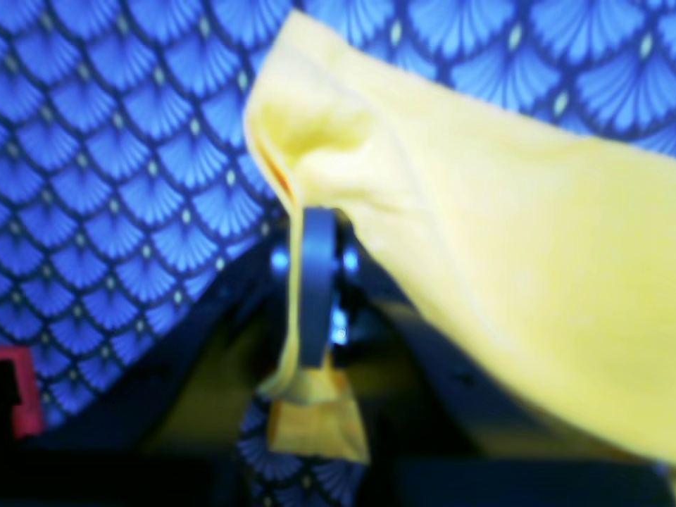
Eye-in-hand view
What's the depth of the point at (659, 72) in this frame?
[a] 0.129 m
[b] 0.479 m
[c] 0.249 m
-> a
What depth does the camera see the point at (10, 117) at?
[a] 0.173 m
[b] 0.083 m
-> a
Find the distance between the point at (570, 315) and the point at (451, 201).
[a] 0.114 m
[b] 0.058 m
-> b
